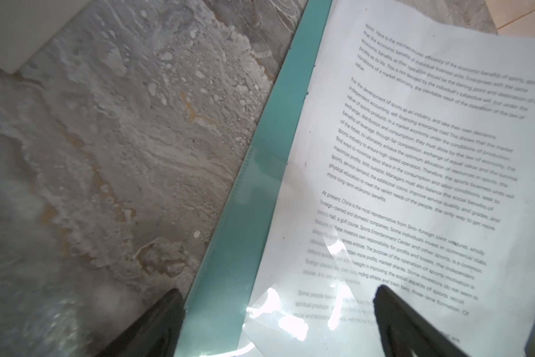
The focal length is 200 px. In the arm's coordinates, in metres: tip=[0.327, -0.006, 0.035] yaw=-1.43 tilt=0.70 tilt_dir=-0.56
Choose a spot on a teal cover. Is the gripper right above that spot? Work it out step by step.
Teal cover: at (219, 295)
Going straight down, the gripper lands at: (255, 278)
Offset right in the image ≈ -0.021 m
Offset up in the image ≈ -0.005 m
Image right, in the arm's axes = (cos(yaw), sin(yaw)) = (cos(-1.43), sin(-1.43)) = (0.140, -0.990)
Image up, in the arm's axes = (-sin(yaw), cos(yaw)) = (0.990, 0.140)
Move = offset right × image right + offset up × image up = -0.021 × (0.140, -0.990) + (-0.005) × (0.990, 0.140) = (-0.008, 0.020) m
Target = tip + move = (0.327, -0.006) + (-0.008, 0.020) = (0.319, 0.014) m
Distance to move = √((-0.008)² + 0.020²) = 0.022 m
Lined up (within 0.02 m)? 0.022 ≥ 0.02, so no
